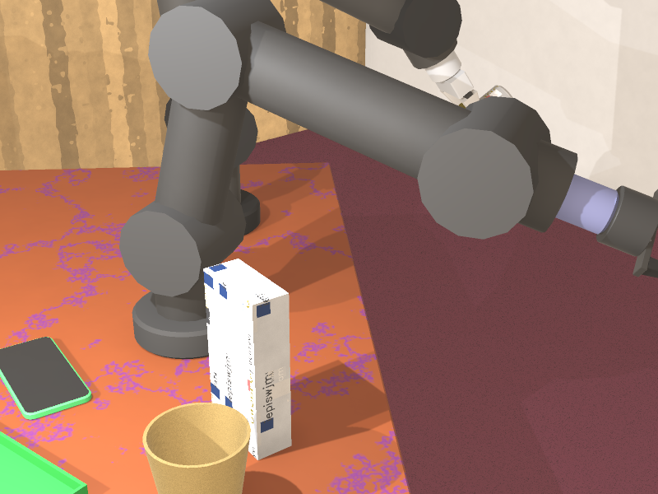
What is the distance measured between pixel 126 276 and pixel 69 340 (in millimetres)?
170

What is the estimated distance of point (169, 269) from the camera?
3.197 ft

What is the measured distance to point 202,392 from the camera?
3.130ft

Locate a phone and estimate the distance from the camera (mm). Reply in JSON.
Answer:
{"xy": [41, 378], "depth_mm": 962}

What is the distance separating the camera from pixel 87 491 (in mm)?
800

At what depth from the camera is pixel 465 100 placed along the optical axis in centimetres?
143.3

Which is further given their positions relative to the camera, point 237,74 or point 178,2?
point 178,2

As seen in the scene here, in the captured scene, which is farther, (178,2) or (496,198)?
(178,2)

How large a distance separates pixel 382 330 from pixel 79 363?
142.5 cm

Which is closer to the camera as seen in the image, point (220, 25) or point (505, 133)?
point (505, 133)

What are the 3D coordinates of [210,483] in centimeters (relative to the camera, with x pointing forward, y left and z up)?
(72.0, 9.5, -19.0)

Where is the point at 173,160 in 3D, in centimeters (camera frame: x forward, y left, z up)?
(93.9, 16.2, 9.0)

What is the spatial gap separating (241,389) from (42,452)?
0.670 feet

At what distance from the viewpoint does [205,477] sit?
0.71 m

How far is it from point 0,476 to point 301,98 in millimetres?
445

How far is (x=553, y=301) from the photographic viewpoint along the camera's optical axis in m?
2.51

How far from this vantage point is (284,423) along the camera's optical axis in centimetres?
85.4

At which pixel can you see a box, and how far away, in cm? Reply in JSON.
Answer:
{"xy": [250, 351], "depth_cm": 80.6}

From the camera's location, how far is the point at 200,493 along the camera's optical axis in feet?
2.37
